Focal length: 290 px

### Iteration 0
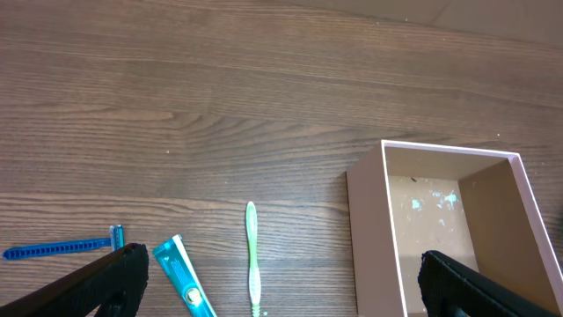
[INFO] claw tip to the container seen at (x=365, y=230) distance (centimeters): 26.5

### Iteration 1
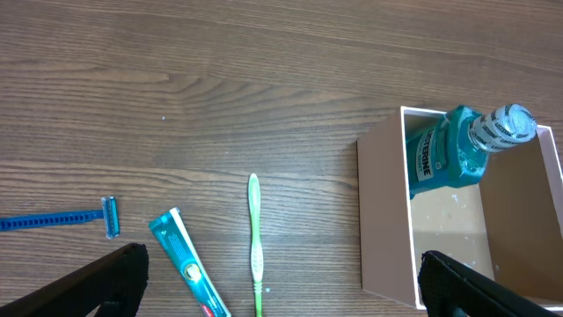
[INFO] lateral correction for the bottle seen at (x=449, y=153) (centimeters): right 15.0
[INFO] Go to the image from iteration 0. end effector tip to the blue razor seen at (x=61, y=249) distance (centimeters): 32.5
